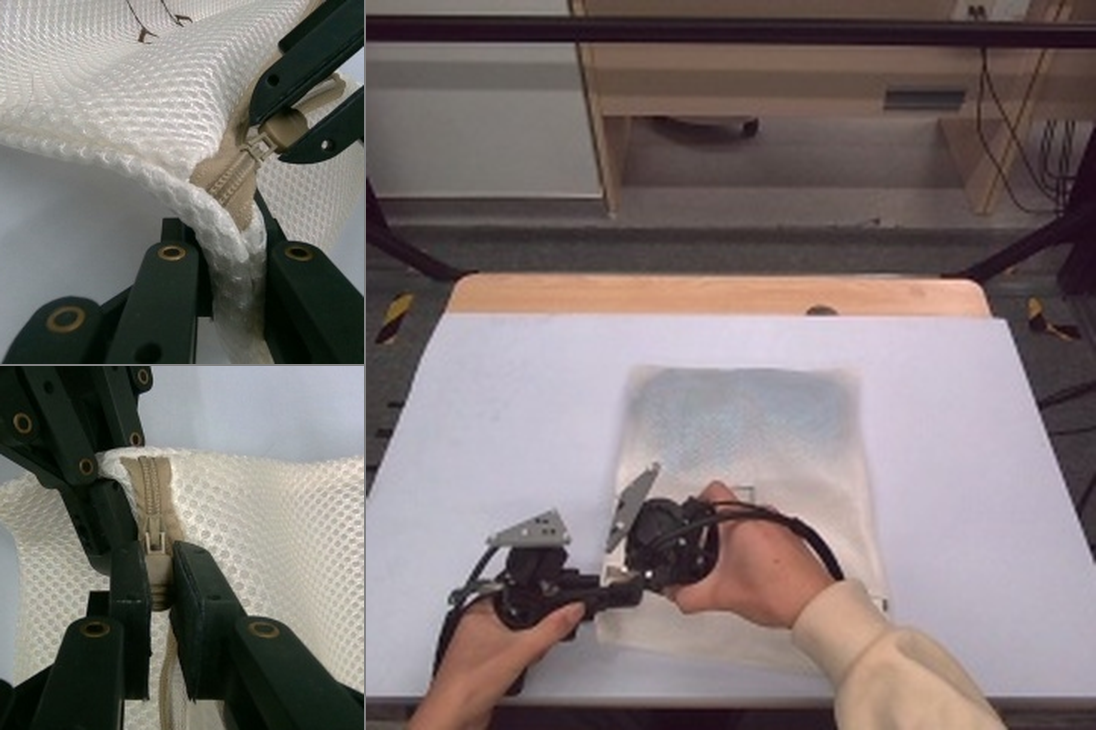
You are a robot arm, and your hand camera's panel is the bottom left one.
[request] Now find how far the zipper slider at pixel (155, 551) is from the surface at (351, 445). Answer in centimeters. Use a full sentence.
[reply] The estimated distance from the zipper slider at pixel (155, 551) to the surface at (351, 445) is 14.0cm.
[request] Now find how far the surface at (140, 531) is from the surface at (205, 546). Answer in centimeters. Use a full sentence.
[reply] The estimated distance from the surface at (140, 531) to the surface at (205, 546) is 1.8cm.
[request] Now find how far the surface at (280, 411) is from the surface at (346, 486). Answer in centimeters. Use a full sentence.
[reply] The estimated distance from the surface at (280, 411) to the surface at (346, 486) is 5.3cm.
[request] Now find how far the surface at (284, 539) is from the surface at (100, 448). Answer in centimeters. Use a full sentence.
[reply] The estimated distance from the surface at (284, 539) to the surface at (100, 448) is 8.5cm.
